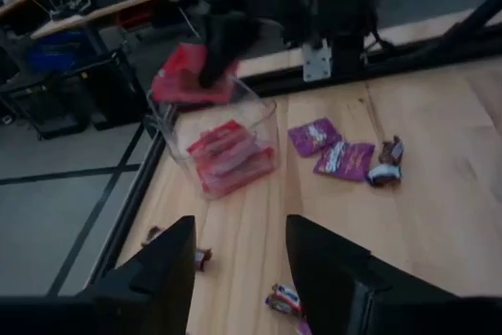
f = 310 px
If a laser pointer held at the purple packet at pixel [316, 134] put its dot on the red candy packet at pixel [177, 89], in which direction across the image was it shining, left or right?
Answer: Left
Suppose the picture is spun 180°: on which side of the purple packet at pixel [316, 134] does the red candy packet at pixel [177, 89] land, left or right?
Answer: Right
When painting this scene from back to front, would the red candy packet at pixel [177, 89] be painted after the purple packet at pixel [316, 134]?
Answer: Yes
